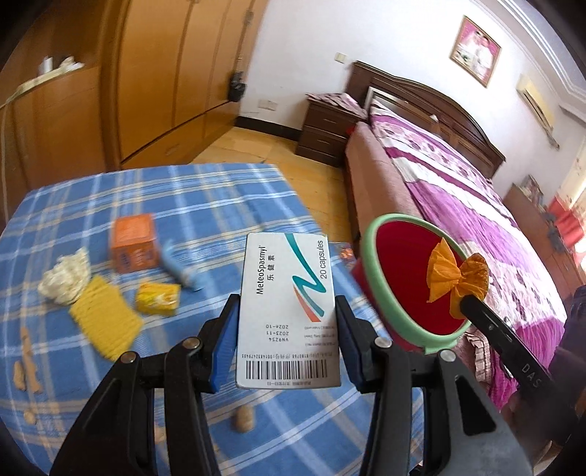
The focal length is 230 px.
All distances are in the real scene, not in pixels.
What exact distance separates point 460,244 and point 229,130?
2046mm

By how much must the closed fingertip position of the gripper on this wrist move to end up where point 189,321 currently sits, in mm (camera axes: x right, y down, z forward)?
(-96, 41, 61)

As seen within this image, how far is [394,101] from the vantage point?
1564mm

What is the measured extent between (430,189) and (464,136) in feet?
5.80

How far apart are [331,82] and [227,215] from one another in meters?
1.98

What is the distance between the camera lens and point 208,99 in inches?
46.09

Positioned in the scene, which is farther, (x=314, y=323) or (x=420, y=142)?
(x=420, y=142)

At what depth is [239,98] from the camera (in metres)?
1.51

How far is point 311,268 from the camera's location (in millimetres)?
121

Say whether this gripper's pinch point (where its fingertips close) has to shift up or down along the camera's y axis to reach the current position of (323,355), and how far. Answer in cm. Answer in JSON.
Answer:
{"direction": "down", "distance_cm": 1.7}

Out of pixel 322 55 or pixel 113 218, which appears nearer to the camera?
pixel 113 218

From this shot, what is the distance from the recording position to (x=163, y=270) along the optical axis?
220 millimetres

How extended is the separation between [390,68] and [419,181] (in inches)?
57.74

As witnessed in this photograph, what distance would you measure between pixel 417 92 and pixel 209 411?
7.844ft

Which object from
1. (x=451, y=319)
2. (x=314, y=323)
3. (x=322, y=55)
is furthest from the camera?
(x=322, y=55)

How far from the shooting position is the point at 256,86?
172.5 centimetres

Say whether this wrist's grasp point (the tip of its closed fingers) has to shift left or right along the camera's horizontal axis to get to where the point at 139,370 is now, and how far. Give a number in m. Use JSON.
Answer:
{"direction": "left", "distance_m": 0.054}

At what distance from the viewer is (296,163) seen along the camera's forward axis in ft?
5.66

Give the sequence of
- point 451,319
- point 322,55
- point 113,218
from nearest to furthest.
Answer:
1. point 113,218
2. point 451,319
3. point 322,55

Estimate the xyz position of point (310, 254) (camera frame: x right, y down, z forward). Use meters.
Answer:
(0.012, 0.007, 0.126)

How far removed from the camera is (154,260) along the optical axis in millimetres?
210

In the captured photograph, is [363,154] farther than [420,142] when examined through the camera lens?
No

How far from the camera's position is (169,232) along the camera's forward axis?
0.26 metres

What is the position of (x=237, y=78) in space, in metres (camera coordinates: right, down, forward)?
(-0.409, -1.270, 1.379)

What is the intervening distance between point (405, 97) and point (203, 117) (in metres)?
1.74

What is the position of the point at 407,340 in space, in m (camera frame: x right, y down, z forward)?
(0.154, 0.129, 0.246)

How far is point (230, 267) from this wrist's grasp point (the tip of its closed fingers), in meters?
0.14
